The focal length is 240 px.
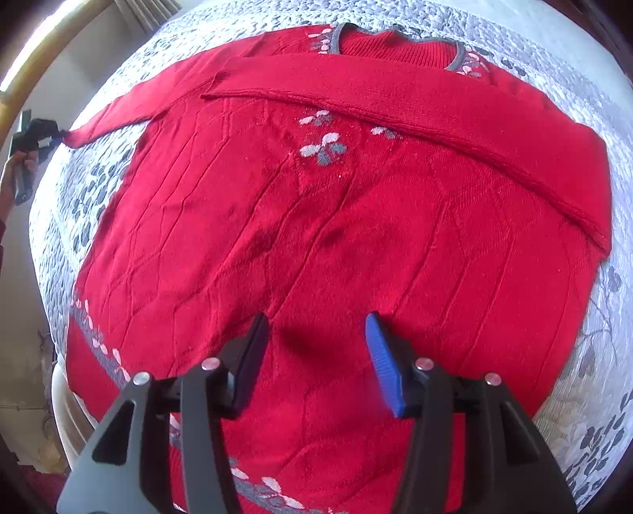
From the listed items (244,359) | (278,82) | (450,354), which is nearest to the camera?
(244,359)

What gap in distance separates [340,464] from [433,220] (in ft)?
0.49

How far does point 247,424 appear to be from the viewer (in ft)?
0.38

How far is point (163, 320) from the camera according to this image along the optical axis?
5.59 inches

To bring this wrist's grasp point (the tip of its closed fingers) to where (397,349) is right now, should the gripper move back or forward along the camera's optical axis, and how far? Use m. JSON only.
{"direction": "back", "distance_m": 0.043}

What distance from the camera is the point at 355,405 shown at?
110mm

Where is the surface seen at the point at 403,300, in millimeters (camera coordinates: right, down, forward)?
(45, 21, 120)

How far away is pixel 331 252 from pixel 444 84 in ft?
0.59

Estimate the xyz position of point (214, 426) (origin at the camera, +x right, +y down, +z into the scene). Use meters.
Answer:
(-0.028, 0.046, 0.051)

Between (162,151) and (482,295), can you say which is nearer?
(482,295)

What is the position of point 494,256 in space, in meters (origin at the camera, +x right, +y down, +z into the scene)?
(0.103, -0.002, 0.114)

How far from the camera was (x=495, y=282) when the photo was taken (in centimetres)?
11.0

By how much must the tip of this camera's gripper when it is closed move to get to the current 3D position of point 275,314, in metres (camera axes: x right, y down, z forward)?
(-0.024, -0.006, 0.002)

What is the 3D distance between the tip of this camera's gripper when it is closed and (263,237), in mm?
62

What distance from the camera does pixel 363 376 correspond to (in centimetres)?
11.3

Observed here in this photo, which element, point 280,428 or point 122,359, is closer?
point 280,428

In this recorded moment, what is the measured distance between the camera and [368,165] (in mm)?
147

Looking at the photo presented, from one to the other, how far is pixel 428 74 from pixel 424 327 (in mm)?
210

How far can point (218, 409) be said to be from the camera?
61mm

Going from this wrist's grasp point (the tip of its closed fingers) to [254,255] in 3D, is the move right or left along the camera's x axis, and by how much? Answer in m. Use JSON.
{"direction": "left", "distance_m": 0.039}

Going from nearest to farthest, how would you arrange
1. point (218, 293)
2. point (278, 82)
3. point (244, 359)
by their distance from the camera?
point (244, 359) < point (218, 293) < point (278, 82)

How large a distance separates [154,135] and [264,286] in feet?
0.74

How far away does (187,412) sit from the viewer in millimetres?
52

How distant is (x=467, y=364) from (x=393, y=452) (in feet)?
0.21

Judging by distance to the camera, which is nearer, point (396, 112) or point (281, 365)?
point (281, 365)

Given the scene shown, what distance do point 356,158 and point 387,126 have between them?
1.52 inches

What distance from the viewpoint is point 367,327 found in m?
0.11
